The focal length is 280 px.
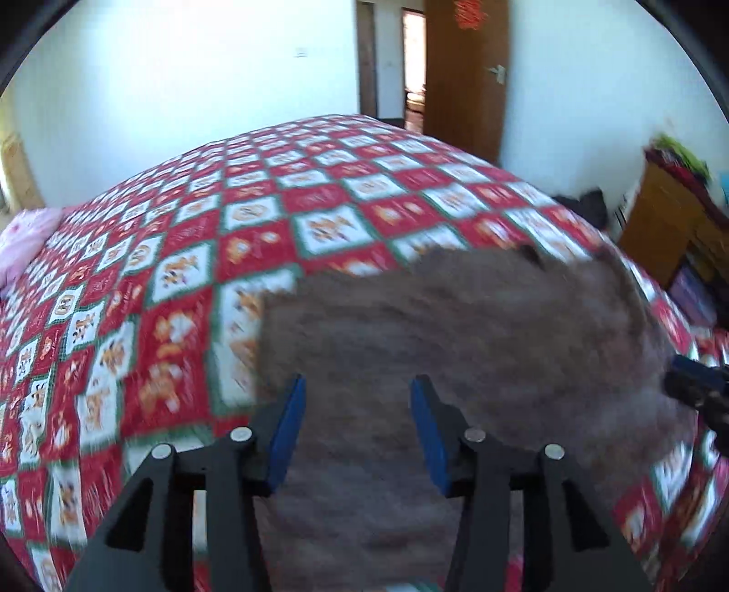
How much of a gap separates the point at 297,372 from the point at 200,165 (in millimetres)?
679

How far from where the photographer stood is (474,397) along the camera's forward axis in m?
0.153

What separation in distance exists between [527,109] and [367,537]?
2203mm

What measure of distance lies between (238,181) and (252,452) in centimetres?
48.1

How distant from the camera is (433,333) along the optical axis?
0.619 feet

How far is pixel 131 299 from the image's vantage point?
0.760ft

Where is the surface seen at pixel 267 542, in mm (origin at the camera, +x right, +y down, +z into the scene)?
(-47, 119, 102)

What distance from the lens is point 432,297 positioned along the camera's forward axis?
21.2 cm

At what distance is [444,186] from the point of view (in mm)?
360

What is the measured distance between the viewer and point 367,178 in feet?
1.264

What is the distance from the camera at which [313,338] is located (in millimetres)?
187

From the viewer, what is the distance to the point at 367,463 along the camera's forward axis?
0.435 ft

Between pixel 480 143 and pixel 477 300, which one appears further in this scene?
pixel 480 143

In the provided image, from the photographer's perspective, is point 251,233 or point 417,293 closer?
point 417,293

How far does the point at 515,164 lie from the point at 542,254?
197.6 centimetres

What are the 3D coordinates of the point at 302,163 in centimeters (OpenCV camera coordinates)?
(-10.1, -27.1, 45.6)

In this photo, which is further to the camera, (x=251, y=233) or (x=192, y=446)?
(x=251, y=233)

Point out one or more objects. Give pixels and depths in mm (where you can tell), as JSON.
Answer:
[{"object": "brown garment", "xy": [456, 328], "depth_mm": 190}, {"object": "pink pillow", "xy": [23, 246]}]
